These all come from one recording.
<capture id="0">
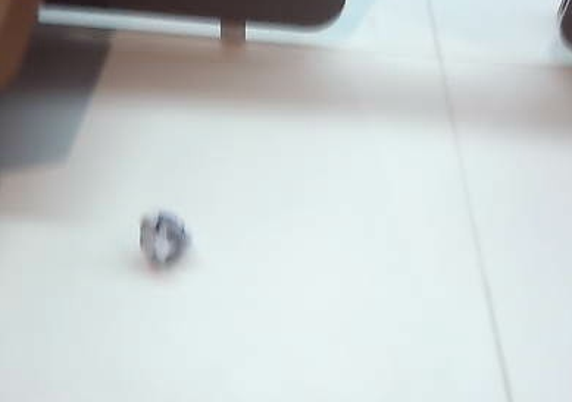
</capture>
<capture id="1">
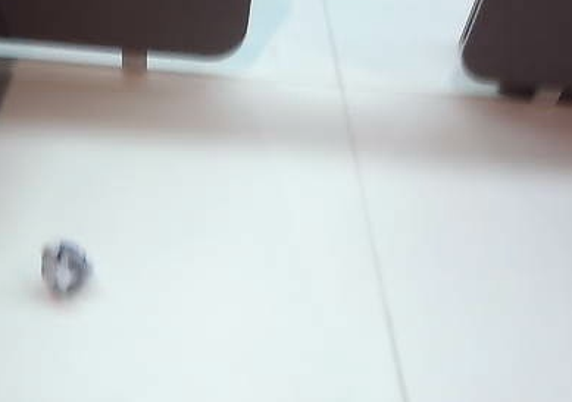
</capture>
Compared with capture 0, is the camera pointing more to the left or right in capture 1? right
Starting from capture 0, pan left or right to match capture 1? right
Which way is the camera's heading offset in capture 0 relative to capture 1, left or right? left
